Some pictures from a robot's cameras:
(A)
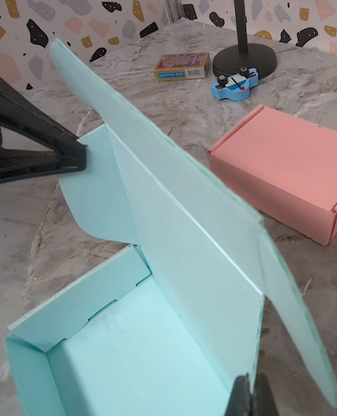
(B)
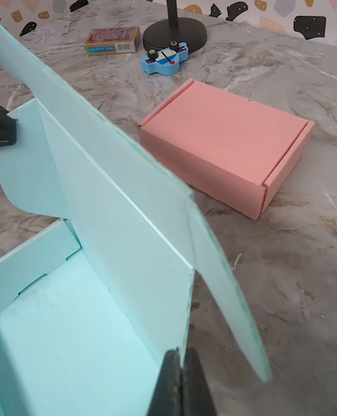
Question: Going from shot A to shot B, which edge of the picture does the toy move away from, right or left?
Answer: right

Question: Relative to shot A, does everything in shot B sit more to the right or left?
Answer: left

